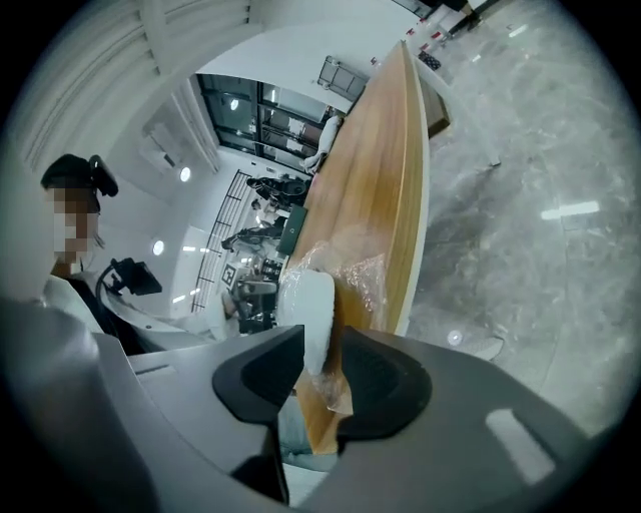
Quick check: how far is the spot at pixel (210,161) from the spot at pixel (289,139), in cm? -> 340.1
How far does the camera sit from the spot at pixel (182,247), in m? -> 4.743
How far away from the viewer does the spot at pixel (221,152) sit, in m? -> 4.504
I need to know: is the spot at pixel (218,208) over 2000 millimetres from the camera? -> yes
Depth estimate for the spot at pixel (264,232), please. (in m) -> 2.167
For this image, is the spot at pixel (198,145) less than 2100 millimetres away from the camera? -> no
